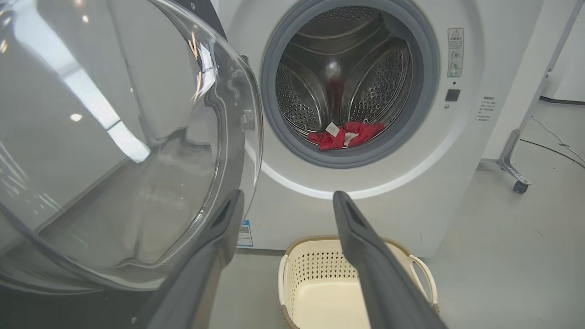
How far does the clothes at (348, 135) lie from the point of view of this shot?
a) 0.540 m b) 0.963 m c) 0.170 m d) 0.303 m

a

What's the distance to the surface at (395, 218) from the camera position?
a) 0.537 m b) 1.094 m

a

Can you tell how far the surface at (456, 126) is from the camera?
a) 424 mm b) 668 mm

a

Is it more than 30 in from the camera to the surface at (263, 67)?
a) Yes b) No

b

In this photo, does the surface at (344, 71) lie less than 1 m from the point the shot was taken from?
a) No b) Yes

b

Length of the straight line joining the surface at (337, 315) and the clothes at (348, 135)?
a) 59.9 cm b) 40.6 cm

b

